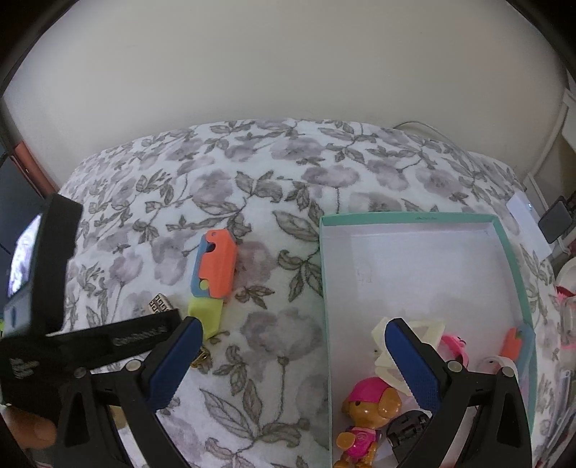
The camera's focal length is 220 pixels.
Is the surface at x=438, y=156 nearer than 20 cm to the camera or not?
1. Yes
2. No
2. No
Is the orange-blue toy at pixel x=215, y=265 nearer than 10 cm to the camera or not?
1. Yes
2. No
2. No
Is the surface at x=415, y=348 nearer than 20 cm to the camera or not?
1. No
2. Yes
2. Yes
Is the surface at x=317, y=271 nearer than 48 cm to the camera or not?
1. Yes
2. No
1. Yes
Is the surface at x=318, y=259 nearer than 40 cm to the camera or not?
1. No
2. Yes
2. Yes
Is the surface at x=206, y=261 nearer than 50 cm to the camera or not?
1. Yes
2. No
1. Yes
